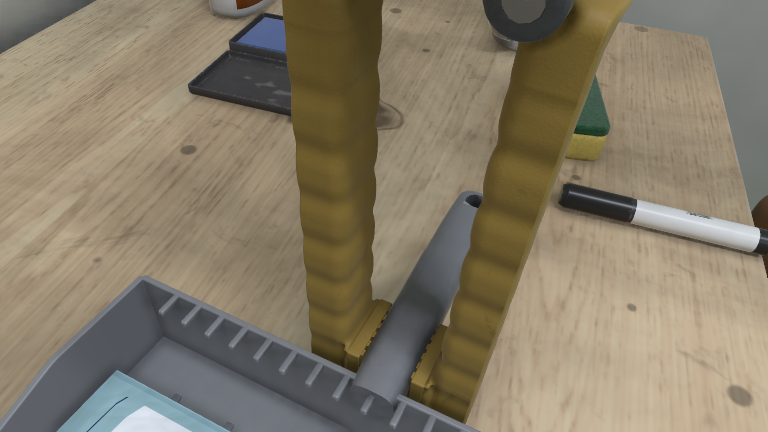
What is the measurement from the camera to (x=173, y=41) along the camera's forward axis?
55.2 cm

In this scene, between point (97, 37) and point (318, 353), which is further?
point (97, 37)

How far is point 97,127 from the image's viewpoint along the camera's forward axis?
44.2cm

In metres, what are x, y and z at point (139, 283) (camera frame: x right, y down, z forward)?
(-0.112, 0.031, 0.257)

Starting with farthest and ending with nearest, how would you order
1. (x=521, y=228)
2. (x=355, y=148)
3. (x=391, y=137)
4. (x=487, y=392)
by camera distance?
1. (x=391, y=137)
2. (x=487, y=392)
3. (x=355, y=148)
4. (x=521, y=228)

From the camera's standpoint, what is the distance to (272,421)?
0.26 meters

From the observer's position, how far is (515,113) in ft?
0.44

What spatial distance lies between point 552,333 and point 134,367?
0.22 meters

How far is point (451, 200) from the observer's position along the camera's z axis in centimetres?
40.0

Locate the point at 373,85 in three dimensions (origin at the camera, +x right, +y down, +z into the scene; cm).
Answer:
(-0.3, -4.0, 17.3)

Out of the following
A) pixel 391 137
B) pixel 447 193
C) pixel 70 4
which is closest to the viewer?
pixel 447 193

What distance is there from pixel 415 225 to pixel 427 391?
0.17 meters

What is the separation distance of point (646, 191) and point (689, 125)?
116 mm

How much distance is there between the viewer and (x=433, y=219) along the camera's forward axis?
38.5cm

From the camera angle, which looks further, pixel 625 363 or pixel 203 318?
pixel 625 363

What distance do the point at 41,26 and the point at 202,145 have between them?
0.969 ft

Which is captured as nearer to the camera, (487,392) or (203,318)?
(203,318)

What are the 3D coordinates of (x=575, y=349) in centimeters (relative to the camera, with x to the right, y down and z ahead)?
(10.7, 7.4, 31.3)

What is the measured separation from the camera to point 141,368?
0.28 m

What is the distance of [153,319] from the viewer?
0.906ft

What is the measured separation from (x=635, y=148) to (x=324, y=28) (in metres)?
0.39

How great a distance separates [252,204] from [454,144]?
16.7cm

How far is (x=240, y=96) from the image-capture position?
46.9 cm
